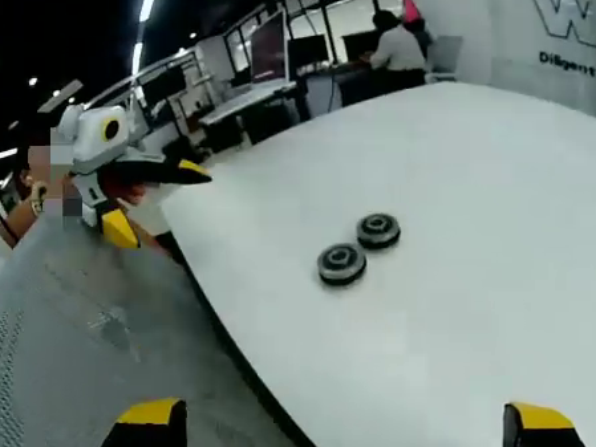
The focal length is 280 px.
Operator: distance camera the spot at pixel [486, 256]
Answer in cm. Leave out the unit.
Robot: 21.3
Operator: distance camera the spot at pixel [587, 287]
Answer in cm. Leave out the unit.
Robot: 14.3
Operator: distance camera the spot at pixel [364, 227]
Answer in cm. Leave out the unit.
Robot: 26.7
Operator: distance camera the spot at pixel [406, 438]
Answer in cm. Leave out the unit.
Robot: 12.0
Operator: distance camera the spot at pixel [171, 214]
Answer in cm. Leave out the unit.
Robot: 49.4
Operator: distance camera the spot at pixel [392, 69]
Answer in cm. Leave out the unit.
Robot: 183.6
